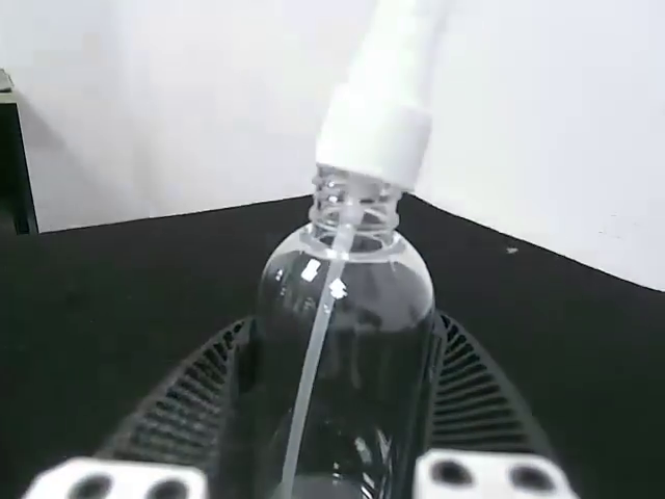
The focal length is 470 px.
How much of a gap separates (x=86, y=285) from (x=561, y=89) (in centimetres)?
36.0

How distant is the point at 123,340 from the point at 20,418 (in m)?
0.054

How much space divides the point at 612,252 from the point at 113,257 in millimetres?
349

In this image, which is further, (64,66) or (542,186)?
(64,66)

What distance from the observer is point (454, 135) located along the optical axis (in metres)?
0.446

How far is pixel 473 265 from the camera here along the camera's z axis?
319 mm

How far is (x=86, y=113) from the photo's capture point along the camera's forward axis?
1.218 meters

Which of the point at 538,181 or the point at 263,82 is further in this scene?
the point at 263,82

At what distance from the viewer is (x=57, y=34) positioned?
1.149 m

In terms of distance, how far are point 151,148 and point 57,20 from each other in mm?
415

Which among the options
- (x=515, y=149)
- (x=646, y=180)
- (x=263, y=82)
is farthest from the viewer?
(x=263, y=82)

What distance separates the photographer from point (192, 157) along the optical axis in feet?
3.026

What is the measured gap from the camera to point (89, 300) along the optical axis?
0.256 m

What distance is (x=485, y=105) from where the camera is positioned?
1.366 feet

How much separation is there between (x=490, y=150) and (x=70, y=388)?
365 mm

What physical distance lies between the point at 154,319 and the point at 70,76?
1.189 meters

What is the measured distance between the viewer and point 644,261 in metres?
0.334

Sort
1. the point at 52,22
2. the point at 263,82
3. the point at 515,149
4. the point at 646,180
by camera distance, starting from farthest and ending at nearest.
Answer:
1. the point at 52,22
2. the point at 263,82
3. the point at 515,149
4. the point at 646,180

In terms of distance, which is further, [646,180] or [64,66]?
[64,66]

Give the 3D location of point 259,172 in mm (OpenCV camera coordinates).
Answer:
(-108, -113, 753)

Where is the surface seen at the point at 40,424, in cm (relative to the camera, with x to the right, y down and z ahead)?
(-10.8, 6.8, 17.8)

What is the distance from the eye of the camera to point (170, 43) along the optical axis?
87.4 centimetres

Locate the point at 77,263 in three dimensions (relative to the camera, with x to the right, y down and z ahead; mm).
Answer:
(-154, 13, 293)
